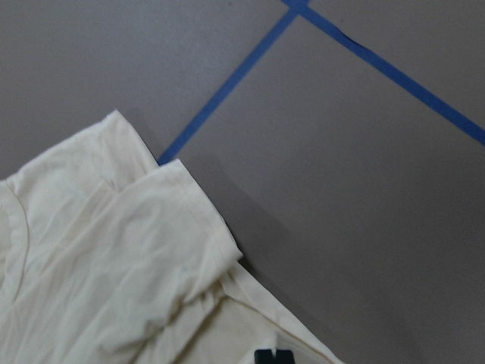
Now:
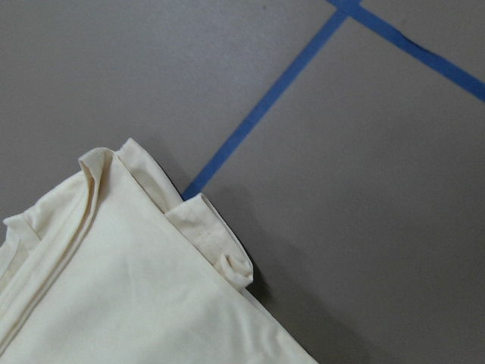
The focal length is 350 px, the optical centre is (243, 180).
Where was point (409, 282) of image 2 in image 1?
[343, 227]
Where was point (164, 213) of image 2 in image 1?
[141, 176]
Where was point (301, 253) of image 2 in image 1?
[258, 207]
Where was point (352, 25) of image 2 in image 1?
[301, 22]
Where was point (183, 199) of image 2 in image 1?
[159, 165]
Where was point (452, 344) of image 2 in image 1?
[375, 275]
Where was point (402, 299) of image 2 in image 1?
[337, 241]
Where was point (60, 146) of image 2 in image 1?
[43, 120]
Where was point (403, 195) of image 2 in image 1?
[339, 158]
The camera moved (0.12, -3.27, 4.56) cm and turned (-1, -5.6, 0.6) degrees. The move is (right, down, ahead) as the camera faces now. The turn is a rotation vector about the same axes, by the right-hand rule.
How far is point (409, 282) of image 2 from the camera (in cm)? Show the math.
Same point in image 1: (343, 227)
Lens distortion: small
Corrected for the turn = (343, 227) rotated by (1, 5.6, -0.6) degrees = (381, 221)
Shift in y = 221 − 282 = -61 px
Pixels from centre = 221 − 180 = 41 px
Depth = (focal length × move down − pixels from centre × move ahead) ÷ shift = (350 × (-3.27) − 41 × 4.56) ÷ (-61) = (-1144.5 − 186.96) ÷ (-61) = -1331.46 ÷ (-61) = 21.8 cm
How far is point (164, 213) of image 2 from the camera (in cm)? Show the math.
Same point in image 1: (141, 176)
Lens distortion: small
Corrected for the turn = (141, 176) rotated by (1, 5.6, -0.6) degrees = (177, 171)
Shift in y = 171 − 213 = -42 px
Pixels from centre = 171 − 180 = -9 px
Depth = (focal length × move down − pixels from centre × move ahead) ÷ shift = (350 × (-3.27) − (-9) × 4.56) ÷ (-42) = (-1144.5 − (-41.04)) ÷ (-42) = -1103.46 ÷ (-42) = 26.3 cm
